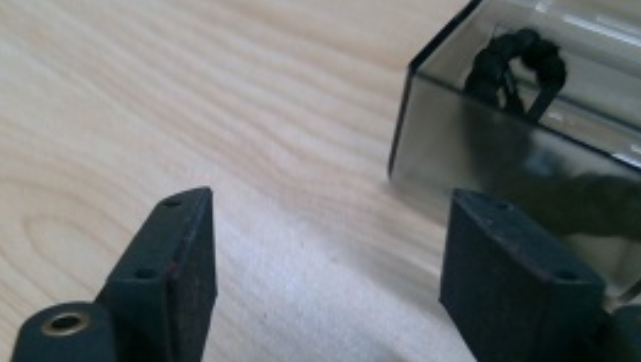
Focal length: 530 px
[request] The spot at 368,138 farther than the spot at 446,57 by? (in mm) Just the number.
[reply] 35
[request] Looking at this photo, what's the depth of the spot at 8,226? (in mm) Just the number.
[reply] 135
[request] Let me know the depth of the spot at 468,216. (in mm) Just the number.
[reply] 93
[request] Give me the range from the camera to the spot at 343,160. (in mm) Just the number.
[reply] 158
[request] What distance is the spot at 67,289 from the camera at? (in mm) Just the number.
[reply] 124
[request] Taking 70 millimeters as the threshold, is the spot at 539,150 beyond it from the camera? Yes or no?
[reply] yes
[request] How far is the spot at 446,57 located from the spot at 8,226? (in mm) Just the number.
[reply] 119
